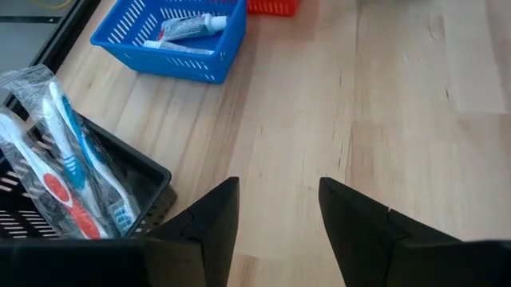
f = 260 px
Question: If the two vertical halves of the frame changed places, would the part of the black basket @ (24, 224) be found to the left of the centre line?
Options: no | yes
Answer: no

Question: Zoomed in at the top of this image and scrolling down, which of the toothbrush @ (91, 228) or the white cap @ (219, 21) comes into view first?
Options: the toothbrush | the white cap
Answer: the white cap

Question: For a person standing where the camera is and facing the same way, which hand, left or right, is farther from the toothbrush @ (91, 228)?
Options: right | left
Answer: right

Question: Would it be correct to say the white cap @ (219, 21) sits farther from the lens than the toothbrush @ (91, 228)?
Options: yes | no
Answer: yes

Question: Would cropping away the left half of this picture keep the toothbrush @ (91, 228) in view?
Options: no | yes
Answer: no

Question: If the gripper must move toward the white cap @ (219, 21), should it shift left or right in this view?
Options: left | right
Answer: left

